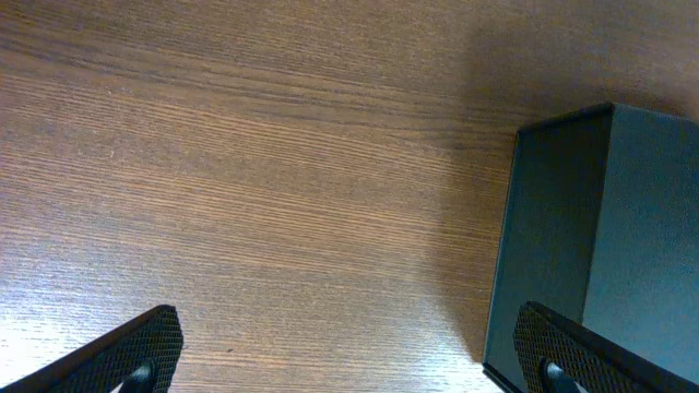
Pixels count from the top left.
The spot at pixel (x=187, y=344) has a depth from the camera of 233 millimeters.
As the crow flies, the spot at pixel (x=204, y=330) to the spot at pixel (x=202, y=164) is 110 millimeters.
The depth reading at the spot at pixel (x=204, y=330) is 235 millimeters.
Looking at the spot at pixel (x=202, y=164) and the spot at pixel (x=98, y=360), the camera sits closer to the spot at pixel (x=98, y=360).
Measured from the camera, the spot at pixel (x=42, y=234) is 219 millimeters away.
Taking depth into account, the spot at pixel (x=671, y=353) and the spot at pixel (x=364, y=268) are 179 millimeters apart.
